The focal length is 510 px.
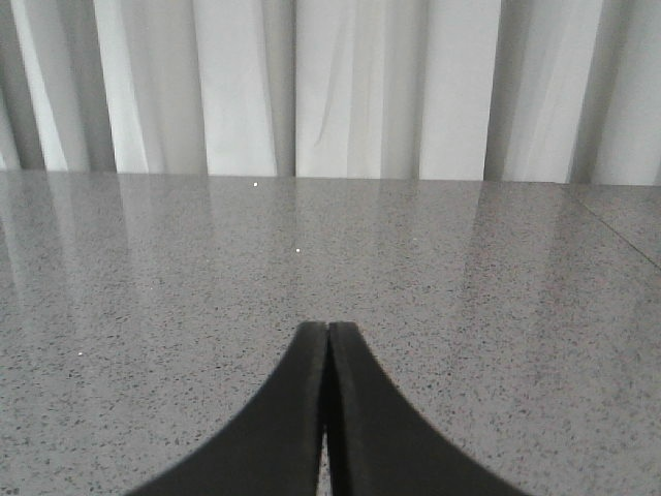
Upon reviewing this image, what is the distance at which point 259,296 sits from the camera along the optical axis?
0.453 metres

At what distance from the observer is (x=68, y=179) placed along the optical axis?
2.365 feet

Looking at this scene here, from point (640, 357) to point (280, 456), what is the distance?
0.410 meters

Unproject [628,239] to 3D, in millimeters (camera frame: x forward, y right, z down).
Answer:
(582, 342, 4)

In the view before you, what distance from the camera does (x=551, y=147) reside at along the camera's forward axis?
0.732 meters

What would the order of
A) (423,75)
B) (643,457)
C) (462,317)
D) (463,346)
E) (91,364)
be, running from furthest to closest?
1. (423,75)
2. (462,317)
3. (463,346)
4. (91,364)
5. (643,457)

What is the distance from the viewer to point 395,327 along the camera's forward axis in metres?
0.414

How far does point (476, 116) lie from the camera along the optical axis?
0.711 m

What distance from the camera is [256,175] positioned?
0.756m

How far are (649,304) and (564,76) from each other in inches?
13.99

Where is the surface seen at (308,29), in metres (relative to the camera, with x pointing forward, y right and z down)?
(0.659, -0.024, -0.266)

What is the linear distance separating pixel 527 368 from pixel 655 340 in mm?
121

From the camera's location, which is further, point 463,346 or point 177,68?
point 177,68

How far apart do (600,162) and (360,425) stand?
80.7 centimetres

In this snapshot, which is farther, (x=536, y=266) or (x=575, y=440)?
(x=536, y=266)

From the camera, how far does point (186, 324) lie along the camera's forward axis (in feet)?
1.346

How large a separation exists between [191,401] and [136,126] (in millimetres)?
506

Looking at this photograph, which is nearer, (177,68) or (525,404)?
(525,404)

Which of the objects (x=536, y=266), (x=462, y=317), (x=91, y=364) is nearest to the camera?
(x=91, y=364)

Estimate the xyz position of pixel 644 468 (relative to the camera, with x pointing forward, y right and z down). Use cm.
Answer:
(29.4, 18.3, 13.3)

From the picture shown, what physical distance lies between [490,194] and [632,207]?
180mm

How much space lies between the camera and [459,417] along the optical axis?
1.069 feet

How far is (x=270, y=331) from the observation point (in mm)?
405
